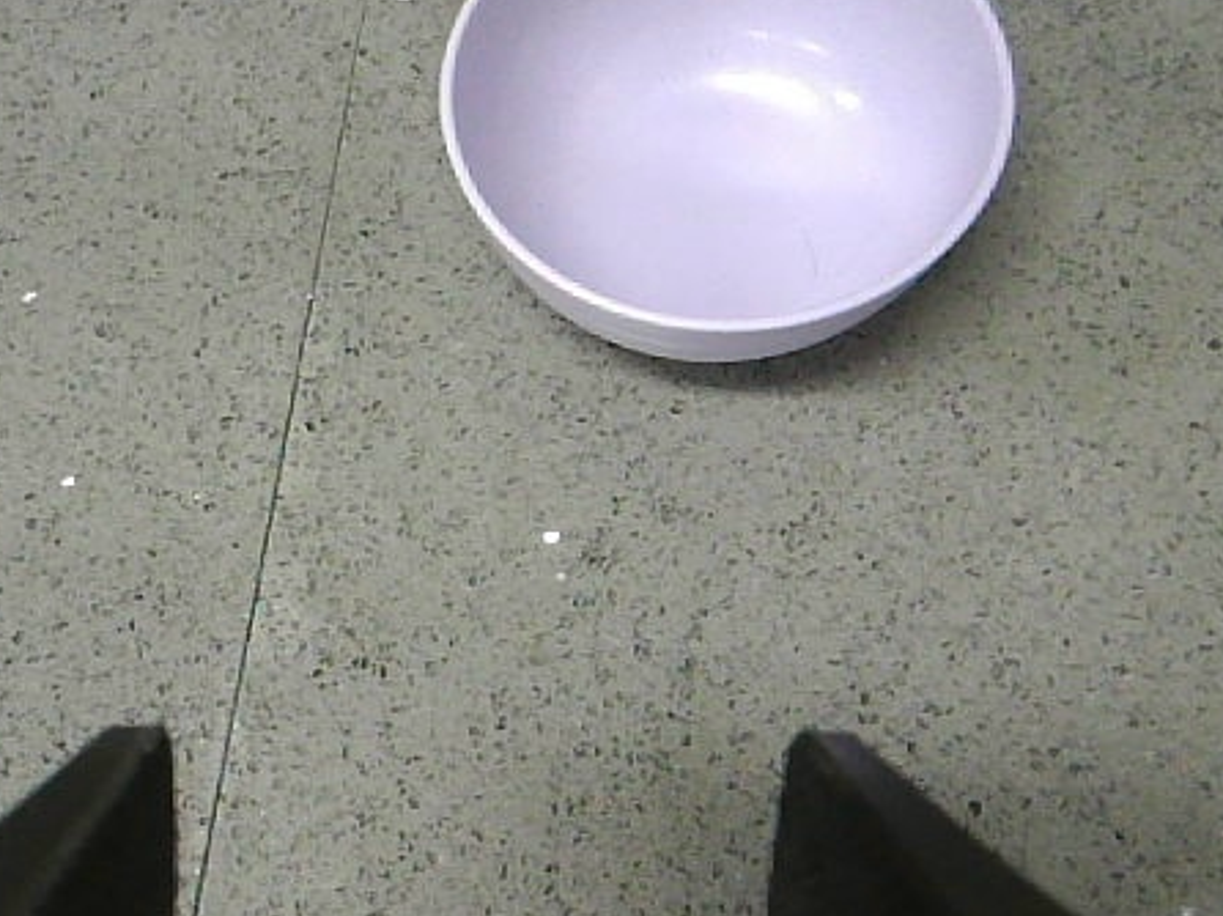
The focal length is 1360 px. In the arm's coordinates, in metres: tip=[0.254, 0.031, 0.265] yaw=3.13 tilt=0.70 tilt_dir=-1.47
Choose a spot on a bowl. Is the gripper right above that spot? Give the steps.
Bowl: at (730, 108)
Going straight down, the gripper lands at: (551, 907)
Error right in the picture ≈ 0.050 m
Error up in the picture ≈ 0.212 m
Picture right, in the arm's axes = (cos(yaw), sin(yaw)) = (cos(3.13), sin(3.13)) = (-1.000, 0.012)
Picture up, in the arm's axes = (-sin(yaw), cos(yaw)) = (-0.012, -1.000)
Move = error right × picture right + error up × picture up = 0.050 × (-1.000, 0.012) + 0.212 × (-0.012, -1.000) = (-0.053, -0.211) m
New position = tip + move = (0.254, 0.031) + (-0.053, -0.211) = (0.201, -0.180) m
Length of the move = √((-0.053)² + (-0.211)²) = 0.218 m
Lined up (within 0.02 m)? 0.218 ≥ 0.02, so no
